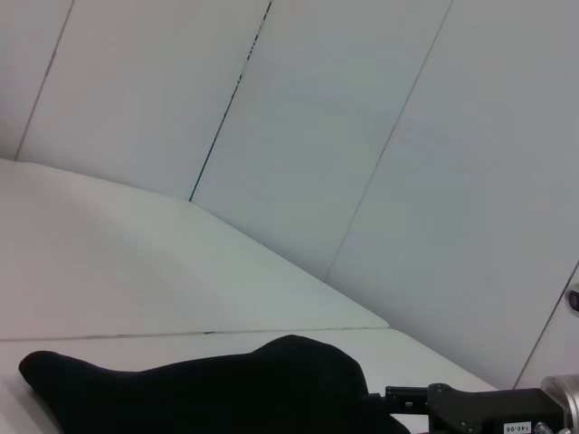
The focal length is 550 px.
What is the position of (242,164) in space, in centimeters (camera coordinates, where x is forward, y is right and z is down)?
(117.7, -8.6, -12.1)

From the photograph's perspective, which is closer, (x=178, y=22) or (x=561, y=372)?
(x=561, y=372)

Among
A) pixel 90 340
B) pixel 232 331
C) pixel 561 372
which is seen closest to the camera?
pixel 90 340

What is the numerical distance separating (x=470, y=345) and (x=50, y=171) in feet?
2.489

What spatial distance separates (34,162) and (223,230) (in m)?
0.360

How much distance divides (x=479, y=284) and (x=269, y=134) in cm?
51.6

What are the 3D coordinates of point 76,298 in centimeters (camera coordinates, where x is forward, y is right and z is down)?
(51.6, -19.2, 7.3)

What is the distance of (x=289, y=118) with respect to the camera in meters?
1.128

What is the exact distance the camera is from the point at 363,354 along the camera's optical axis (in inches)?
28.31

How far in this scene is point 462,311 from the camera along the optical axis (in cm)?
90.5

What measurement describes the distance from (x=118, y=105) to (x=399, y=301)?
62.8cm

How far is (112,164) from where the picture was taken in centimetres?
107.4

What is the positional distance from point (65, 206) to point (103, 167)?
0.288 meters

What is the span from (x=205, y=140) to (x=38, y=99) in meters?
0.358

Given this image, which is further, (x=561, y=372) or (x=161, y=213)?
(x=161, y=213)

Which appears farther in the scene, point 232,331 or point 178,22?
point 178,22

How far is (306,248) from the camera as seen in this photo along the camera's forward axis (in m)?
1.074

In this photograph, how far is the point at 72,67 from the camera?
95.7 centimetres

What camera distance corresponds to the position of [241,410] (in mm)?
368

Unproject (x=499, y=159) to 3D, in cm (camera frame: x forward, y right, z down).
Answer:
(90.3, 35.2, -9.9)

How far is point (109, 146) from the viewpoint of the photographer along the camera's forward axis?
1.054m

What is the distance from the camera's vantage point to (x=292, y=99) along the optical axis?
3.706 ft

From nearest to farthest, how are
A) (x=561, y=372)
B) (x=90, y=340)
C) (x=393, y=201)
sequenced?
1. (x=90, y=340)
2. (x=561, y=372)
3. (x=393, y=201)
